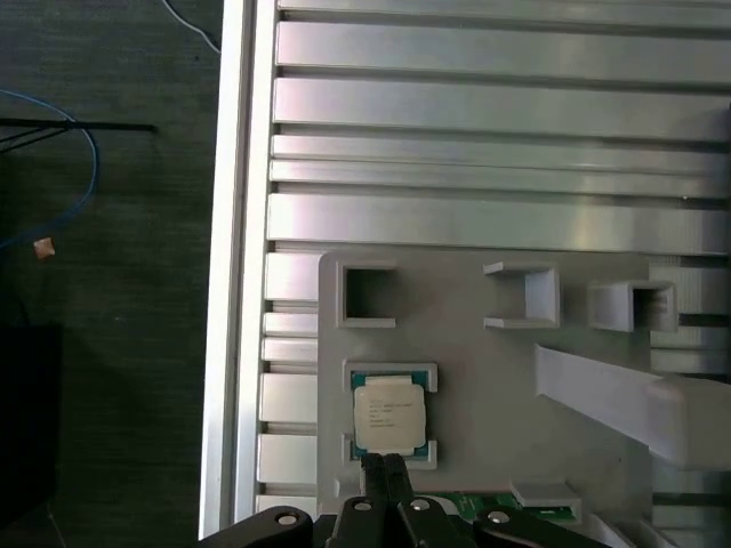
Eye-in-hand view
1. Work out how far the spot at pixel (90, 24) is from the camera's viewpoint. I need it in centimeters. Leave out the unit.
117.7
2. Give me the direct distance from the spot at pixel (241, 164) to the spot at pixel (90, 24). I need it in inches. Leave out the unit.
48.6
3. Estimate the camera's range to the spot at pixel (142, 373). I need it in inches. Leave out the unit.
44.7
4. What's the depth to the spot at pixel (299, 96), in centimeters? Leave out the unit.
30.4
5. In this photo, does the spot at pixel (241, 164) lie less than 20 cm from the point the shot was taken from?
No
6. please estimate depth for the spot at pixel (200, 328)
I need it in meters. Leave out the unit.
1.143
